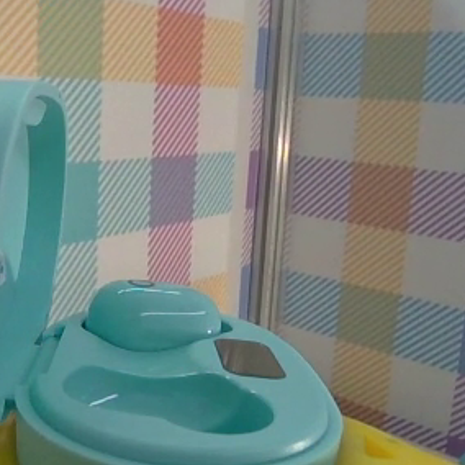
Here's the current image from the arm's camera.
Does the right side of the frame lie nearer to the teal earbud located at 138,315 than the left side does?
No.

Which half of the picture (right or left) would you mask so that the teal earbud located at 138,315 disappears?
Left.

